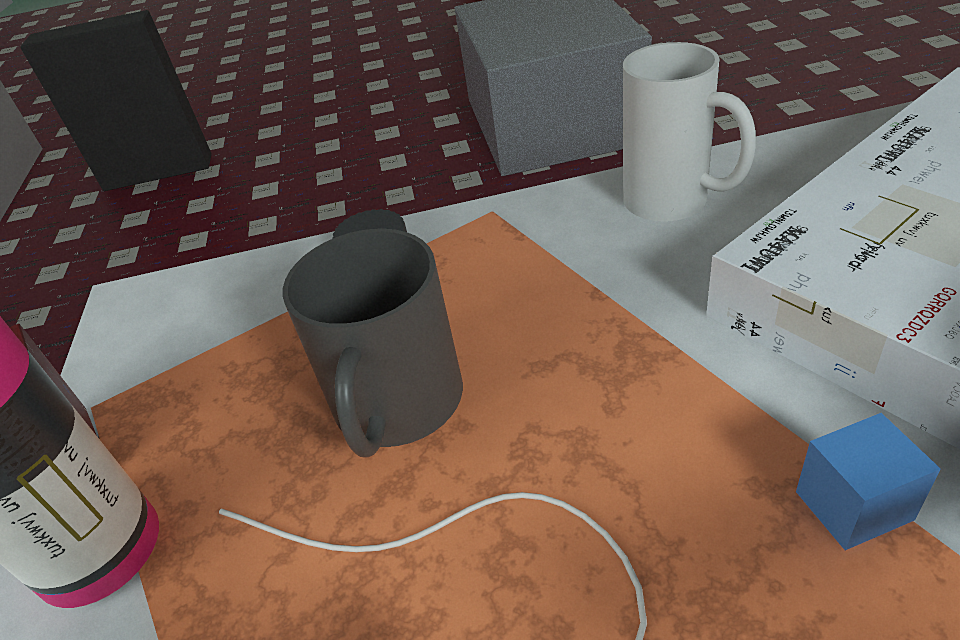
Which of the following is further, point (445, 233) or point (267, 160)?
point (267, 160)

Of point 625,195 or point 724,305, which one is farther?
point 625,195

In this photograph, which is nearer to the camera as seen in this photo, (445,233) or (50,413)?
(50,413)

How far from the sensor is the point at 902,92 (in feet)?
6.962

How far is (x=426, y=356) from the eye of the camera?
0.395 m

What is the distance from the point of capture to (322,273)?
1.394ft

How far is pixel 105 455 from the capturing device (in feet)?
1.207

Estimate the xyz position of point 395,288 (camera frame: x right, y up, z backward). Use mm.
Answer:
(-54, 20, -450)

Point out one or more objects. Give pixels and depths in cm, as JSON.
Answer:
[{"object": "mug", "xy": [675, 130], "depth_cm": 50.5}]

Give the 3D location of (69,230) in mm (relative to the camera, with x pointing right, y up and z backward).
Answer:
(-1276, 278, -2204)

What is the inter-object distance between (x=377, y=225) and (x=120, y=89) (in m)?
1.987

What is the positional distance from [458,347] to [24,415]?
253mm

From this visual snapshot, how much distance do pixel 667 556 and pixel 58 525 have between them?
29.6cm

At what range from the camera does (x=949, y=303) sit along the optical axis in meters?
0.383

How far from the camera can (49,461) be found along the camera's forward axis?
32.6 cm

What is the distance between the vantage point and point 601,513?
14.74 inches

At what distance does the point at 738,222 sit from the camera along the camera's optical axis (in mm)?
544

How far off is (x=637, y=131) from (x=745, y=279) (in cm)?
15.2
